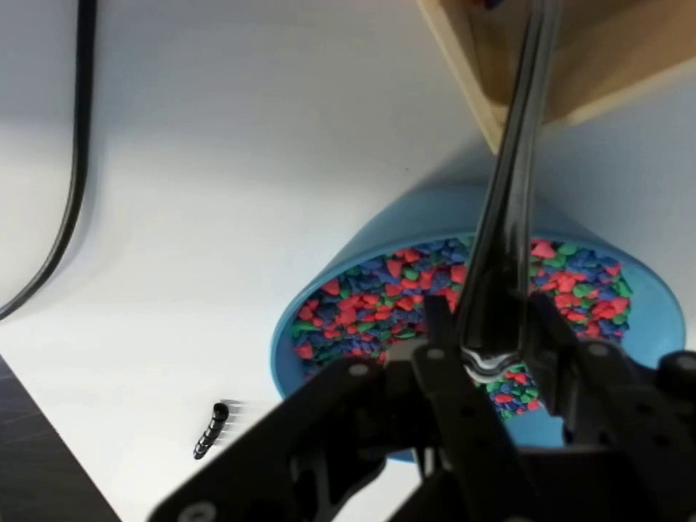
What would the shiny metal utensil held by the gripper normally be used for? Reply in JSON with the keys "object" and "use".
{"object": "shiny metal utensil", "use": "scooping, stirring or serving"}
Which lies at a shorter distance from the camera: the bowl at (659, 326) or the spot at (511, 174)?
The spot at (511, 174) is nearer.
Report the depth value at the point at (632, 25). Use centimetres.
Looks like 16.4 centimeters.
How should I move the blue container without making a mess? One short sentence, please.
Keep it upright and level so the loose pieces inside don't spill out.
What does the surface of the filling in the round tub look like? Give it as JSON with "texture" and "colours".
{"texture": "loose, pebble-like pieces", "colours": ["red", "green", "blue"]}
What's the range from the camera to the point at (127, 161) (centimetres)?
I'd estimate 24.4 centimeters.
The spot at (511, 174) is how far from the bowl at (659, 326) (centimetres)?
roughly 12.0 centimeters
